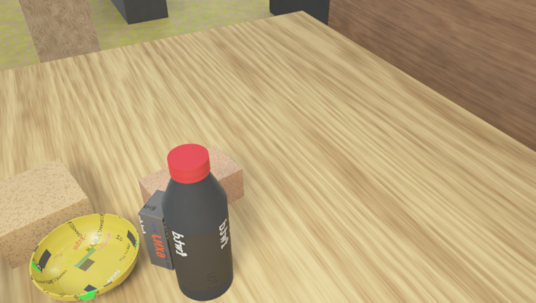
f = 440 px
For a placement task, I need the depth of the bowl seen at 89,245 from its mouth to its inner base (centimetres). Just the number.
2.4
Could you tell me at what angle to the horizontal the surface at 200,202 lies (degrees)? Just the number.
66
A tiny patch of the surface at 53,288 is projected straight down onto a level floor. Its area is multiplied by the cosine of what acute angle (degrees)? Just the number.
44
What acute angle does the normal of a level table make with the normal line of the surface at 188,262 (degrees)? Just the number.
90
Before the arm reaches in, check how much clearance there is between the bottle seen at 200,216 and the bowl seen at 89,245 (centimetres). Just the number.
3.3
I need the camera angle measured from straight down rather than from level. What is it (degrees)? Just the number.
52
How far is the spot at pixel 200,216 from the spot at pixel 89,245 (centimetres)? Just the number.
16.6
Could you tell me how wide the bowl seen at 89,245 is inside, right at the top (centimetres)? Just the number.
9.0
